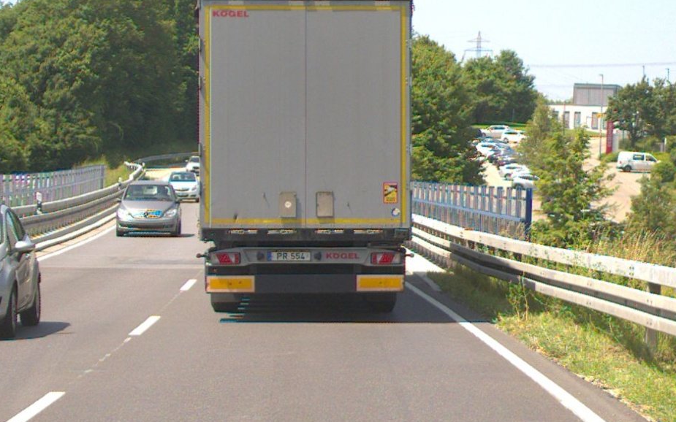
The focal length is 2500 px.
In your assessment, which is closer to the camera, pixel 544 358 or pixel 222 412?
pixel 222 412

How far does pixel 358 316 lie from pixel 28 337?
599 centimetres

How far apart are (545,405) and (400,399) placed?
111cm

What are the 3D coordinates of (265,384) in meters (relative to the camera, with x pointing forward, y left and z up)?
(20.36, 0.59, -1.40)

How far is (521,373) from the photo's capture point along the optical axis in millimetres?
21893

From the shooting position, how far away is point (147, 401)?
18.7 meters

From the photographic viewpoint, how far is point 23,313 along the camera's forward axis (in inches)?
1092

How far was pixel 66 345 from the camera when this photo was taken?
83.2ft

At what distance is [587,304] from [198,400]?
10.3 metres

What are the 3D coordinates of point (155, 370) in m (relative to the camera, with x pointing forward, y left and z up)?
(21.93, 1.60, -1.39)

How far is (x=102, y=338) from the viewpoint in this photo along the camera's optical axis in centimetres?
2664

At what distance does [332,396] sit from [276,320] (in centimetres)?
1043

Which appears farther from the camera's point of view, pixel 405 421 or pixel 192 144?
pixel 192 144

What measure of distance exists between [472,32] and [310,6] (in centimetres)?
192

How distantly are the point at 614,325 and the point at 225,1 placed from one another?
6.31m

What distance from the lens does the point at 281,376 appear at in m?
21.3

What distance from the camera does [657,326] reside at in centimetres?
2463

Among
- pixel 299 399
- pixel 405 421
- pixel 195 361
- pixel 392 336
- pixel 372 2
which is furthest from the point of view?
pixel 372 2

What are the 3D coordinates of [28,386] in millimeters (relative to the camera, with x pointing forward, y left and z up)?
(20034, 2467, -1393)

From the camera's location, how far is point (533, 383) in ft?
67.4

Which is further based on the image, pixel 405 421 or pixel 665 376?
pixel 665 376

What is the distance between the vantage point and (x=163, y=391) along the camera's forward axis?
64.1 ft

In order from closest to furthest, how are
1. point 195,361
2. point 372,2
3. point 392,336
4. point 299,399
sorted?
1. point 299,399
2. point 195,361
3. point 392,336
4. point 372,2
